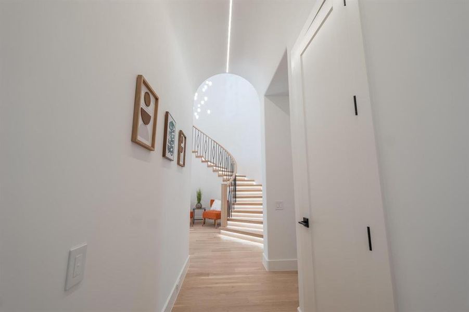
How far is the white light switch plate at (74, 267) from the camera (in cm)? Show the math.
Endpoints: (78, 246), (72, 288)
Actual span ≈ 15.0 cm
Apparent span = √((78 - 72)² + (288 - 246)²) = 42 px
Focal length ≈ 190 px
Distance from the camera = focal length · actual span / apparent span = 190 · 15.0 / 42 = 67.9 cm
